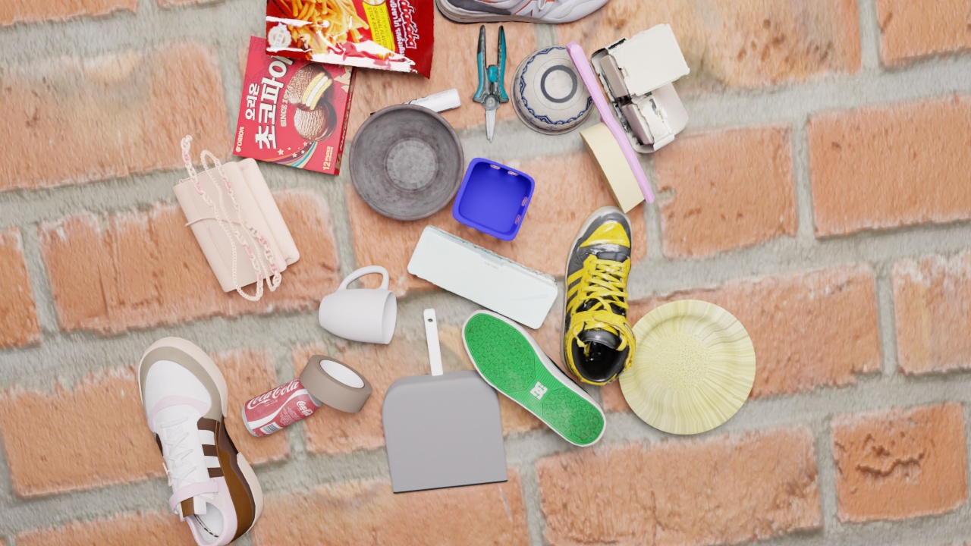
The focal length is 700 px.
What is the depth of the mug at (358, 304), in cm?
93.4
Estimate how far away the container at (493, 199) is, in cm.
88.9
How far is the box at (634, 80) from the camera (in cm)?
84.1
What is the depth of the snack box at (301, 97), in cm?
91.2
